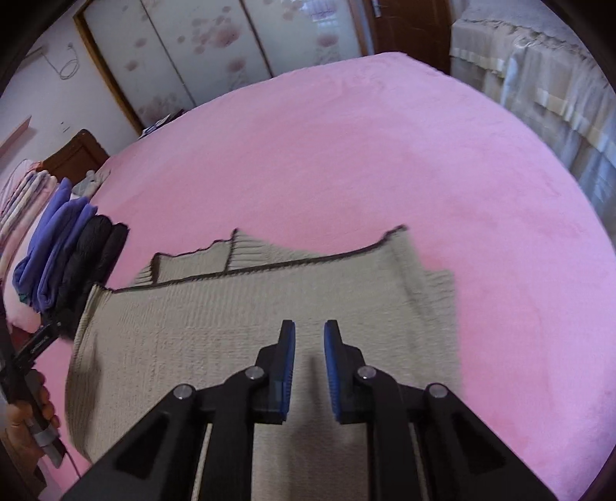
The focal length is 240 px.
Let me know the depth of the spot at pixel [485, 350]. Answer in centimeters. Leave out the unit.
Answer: 13.5
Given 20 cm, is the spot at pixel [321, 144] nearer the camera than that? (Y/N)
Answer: N
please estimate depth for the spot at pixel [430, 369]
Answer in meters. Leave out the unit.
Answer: 0.134
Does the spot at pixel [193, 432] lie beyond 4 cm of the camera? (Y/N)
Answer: Y
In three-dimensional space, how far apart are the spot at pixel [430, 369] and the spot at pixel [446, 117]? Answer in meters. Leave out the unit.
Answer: 0.410
